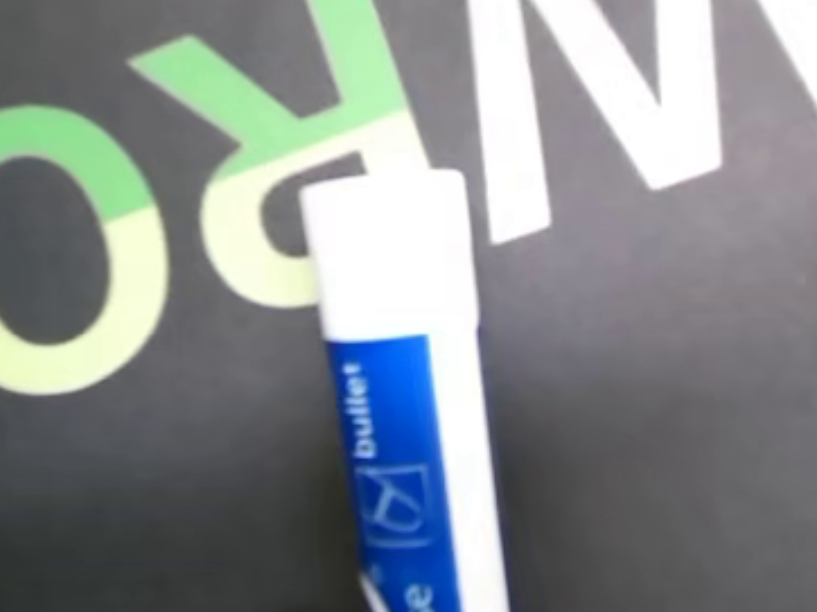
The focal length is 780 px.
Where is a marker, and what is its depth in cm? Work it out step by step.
Location: (389, 235)
Edges: (356, 518), (495, 502)
Span in the image = sqrt((495 - 356)^2 + (518 - 502)^2) = 140 px
Physical span: about 1.6 cm
Distance = focal length * physical span / span in the image = 780 * 1.6 / 140 = 8.9 cm
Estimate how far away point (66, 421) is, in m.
0.110
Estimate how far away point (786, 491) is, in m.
0.098
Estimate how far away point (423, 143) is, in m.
0.099
